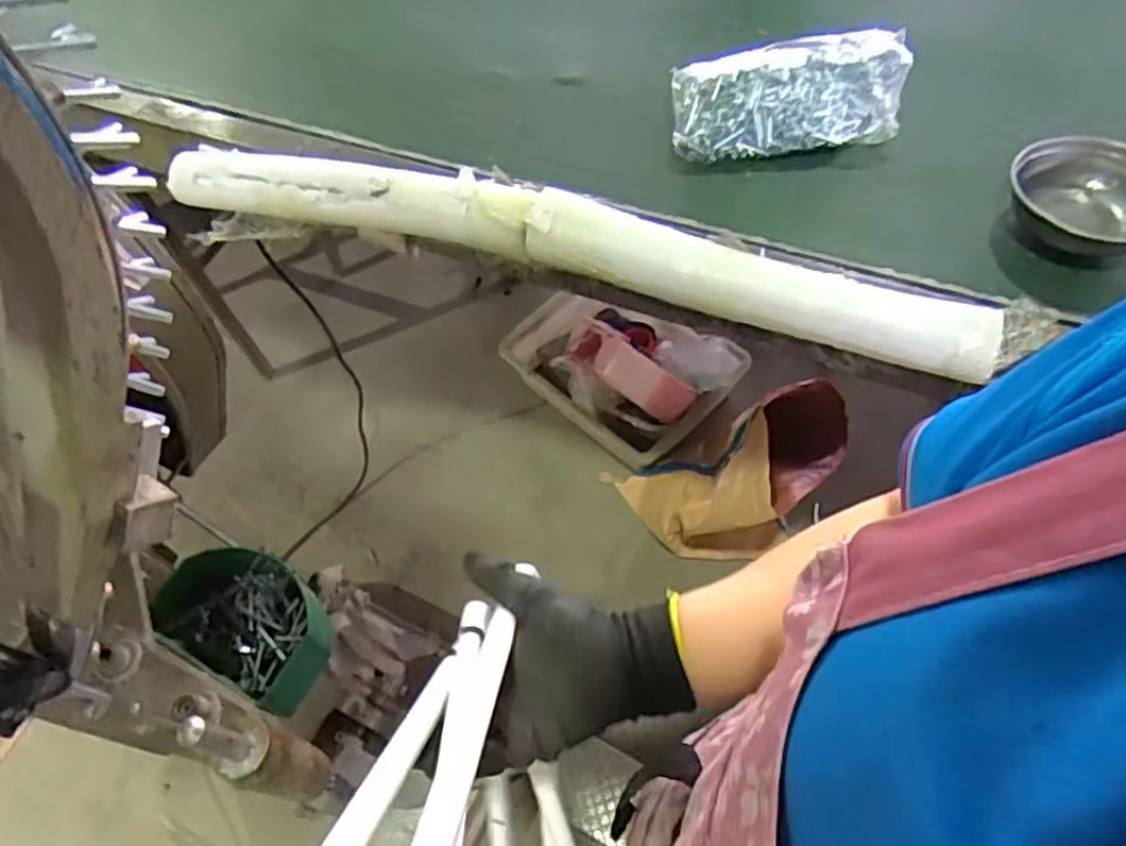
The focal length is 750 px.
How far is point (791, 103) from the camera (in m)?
0.871
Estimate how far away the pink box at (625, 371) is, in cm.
170.8
